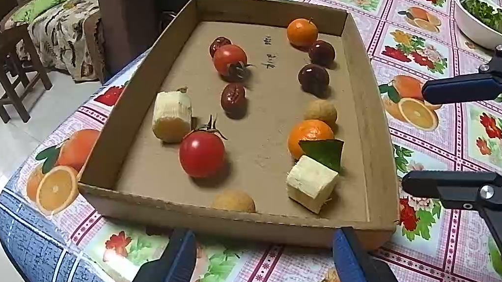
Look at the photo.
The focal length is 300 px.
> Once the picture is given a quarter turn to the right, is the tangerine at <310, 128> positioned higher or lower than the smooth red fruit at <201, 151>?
Lower
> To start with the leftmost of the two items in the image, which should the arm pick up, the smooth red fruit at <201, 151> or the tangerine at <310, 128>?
The smooth red fruit
